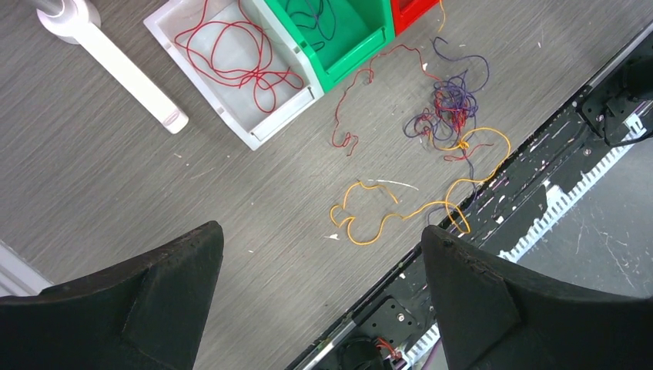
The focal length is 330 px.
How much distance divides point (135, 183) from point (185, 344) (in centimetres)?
40.5

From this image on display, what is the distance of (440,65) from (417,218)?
22.7 cm

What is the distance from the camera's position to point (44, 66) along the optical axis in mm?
419

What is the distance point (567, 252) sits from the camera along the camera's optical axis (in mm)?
542

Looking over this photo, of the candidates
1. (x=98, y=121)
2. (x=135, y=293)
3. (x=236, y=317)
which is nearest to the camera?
(x=135, y=293)

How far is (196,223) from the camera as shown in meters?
0.47

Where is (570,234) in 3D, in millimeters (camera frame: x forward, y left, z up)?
(539, -401, -78)

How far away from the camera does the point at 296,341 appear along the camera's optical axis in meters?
0.51

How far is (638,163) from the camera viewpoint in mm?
542

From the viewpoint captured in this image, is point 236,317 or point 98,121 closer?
point 98,121

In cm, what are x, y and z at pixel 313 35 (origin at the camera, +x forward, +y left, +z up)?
(45.2, 1.8, 20.7)

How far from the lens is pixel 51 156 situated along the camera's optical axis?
432 mm

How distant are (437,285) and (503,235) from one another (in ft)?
1.53

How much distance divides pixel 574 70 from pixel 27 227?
821 mm

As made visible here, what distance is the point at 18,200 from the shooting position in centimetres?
43.3

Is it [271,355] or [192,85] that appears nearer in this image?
[192,85]

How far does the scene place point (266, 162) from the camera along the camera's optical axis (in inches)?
18.44

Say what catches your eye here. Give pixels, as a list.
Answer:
- single red strand (345, 141)
